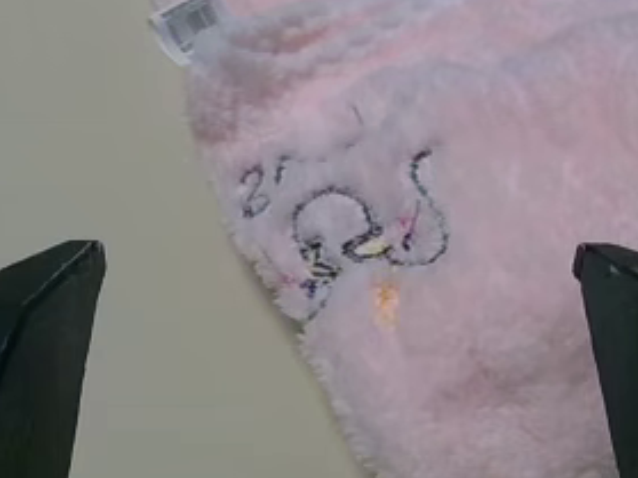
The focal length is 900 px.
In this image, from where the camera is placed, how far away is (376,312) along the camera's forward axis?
193 millimetres

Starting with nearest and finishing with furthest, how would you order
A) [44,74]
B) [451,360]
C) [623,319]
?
[623,319] < [451,360] < [44,74]

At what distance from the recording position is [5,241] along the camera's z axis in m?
0.226

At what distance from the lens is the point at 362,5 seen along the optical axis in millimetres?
259

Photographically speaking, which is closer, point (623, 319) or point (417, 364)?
point (623, 319)

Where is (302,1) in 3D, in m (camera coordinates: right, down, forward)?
(-0.005, -0.068, 0.257)

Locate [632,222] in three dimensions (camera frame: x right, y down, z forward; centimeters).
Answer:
(6.4, -0.3, 19.0)

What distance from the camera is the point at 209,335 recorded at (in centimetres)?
21.0

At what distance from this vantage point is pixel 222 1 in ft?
0.890

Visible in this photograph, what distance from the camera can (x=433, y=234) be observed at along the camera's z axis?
19.6cm

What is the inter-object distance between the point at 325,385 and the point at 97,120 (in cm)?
11.0

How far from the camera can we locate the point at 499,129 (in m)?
0.205

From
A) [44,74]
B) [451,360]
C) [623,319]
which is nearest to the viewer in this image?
[623,319]

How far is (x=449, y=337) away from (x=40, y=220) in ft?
0.365

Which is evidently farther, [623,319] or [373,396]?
[373,396]

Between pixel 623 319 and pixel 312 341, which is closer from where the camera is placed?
pixel 623 319

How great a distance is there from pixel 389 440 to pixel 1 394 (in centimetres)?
11.0

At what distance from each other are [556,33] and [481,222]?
6.3 centimetres

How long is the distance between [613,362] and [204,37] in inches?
6.00

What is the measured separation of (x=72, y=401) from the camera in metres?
0.110

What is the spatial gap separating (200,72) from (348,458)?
4.06 inches

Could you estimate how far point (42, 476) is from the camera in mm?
98

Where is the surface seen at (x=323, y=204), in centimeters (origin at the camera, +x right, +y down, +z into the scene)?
(0.1, -0.8, 21.2)
